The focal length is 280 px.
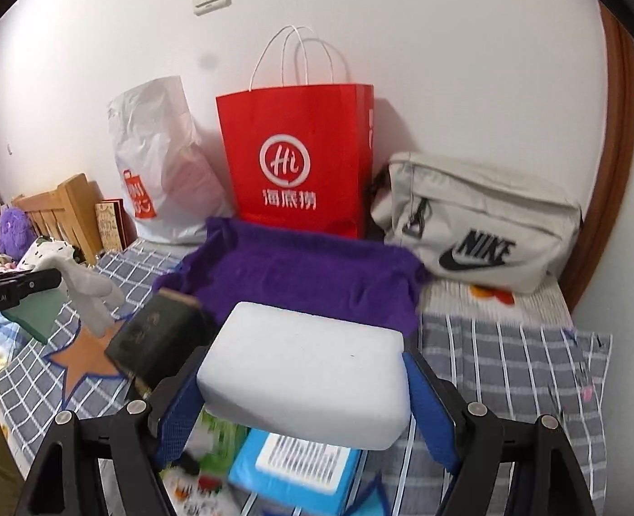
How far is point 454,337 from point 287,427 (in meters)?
0.295

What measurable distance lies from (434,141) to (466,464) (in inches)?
19.59

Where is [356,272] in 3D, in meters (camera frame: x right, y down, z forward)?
(0.060, 0.021, 0.422)

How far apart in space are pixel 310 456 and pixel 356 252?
1.045 feet

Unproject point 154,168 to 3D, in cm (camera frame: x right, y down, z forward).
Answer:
(-27.0, -15.4, 39.4)

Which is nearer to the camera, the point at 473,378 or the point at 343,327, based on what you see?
the point at 343,327

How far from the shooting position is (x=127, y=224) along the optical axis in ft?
2.625

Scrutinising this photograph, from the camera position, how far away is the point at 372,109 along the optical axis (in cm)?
41.2

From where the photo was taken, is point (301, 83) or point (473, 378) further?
point (301, 83)

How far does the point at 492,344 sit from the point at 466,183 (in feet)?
0.736

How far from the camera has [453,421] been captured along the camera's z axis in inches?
2.41

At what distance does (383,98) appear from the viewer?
42.0 centimetres

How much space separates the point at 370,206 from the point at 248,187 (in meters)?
0.215

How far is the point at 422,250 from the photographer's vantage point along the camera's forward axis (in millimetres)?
402

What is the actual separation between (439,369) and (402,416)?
23.3cm

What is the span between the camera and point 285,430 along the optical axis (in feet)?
0.302

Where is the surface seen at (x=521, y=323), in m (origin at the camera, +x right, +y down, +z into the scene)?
(0.307, 0.091, 0.325)

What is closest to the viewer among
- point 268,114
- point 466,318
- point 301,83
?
point 466,318

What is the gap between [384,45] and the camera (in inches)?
14.28

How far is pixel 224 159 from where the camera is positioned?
22.52 inches

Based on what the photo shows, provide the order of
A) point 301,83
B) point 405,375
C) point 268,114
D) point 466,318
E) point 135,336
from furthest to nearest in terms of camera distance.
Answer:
point 301,83 > point 268,114 > point 466,318 > point 135,336 > point 405,375

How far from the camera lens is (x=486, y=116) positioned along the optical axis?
1.232ft

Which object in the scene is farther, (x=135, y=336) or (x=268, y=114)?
(x=268, y=114)
